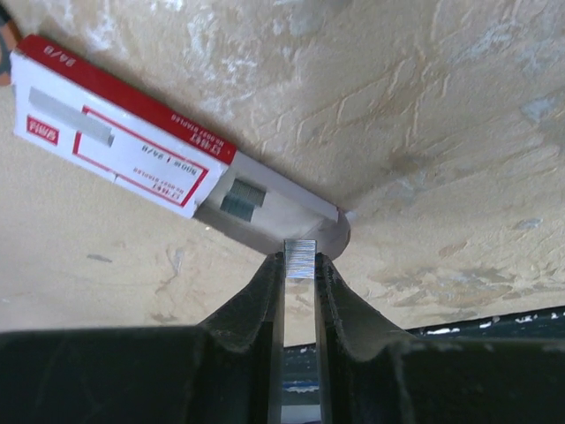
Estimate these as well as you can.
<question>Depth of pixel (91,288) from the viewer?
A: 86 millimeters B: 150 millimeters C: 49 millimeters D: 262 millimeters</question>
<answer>D</answer>
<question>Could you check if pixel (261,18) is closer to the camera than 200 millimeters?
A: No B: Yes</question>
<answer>B</answer>
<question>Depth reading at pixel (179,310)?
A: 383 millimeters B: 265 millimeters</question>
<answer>B</answer>
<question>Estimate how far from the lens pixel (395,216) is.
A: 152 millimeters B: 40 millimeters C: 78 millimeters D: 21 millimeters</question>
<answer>A</answer>
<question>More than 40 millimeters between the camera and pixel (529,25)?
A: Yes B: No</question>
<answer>A</answer>
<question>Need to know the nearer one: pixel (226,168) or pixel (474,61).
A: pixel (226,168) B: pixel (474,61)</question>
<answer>B</answer>
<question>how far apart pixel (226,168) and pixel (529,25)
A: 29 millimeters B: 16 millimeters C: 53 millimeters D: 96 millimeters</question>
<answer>D</answer>
